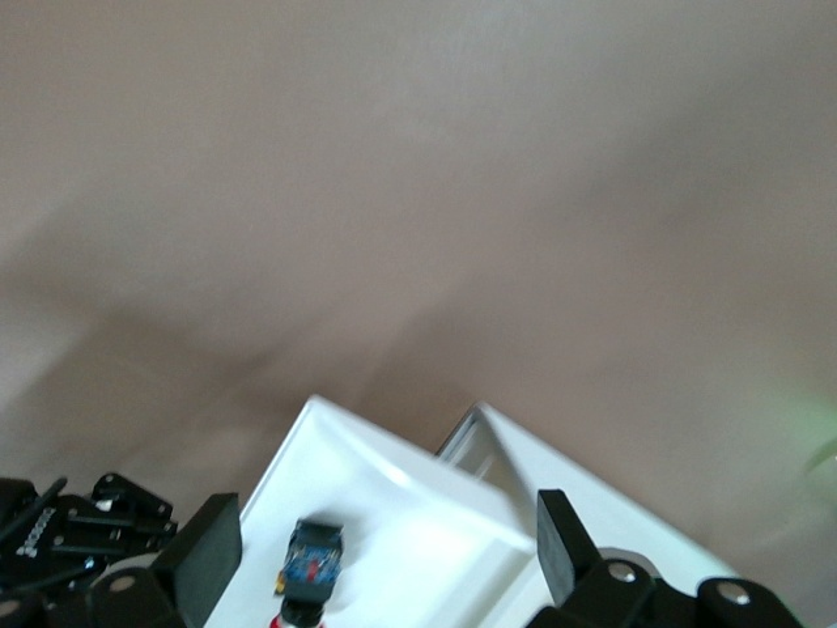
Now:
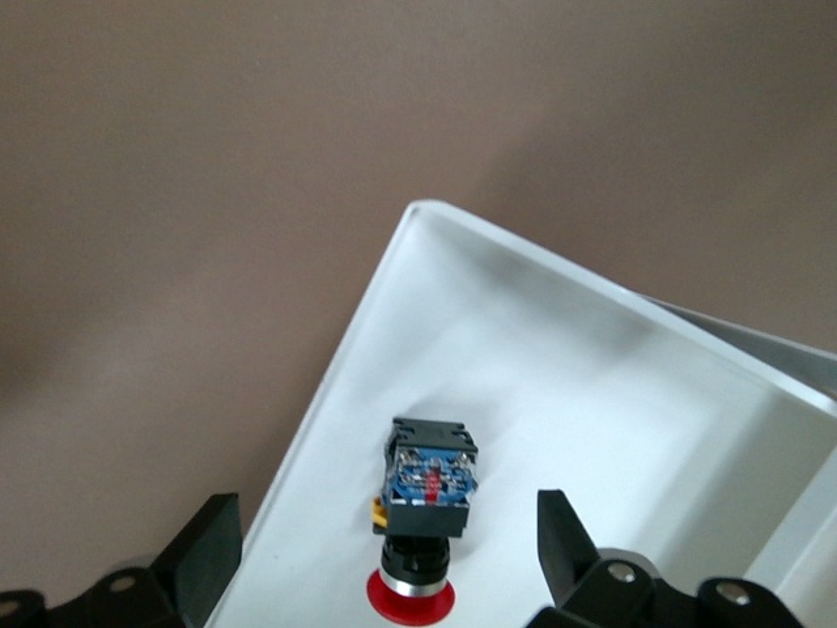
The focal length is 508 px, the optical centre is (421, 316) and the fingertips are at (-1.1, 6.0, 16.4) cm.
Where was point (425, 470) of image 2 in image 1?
[309, 559]
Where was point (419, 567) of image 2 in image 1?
[301, 617]
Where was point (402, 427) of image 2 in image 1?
[302, 525]
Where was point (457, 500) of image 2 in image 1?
[326, 578]
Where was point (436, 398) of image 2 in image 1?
[327, 509]
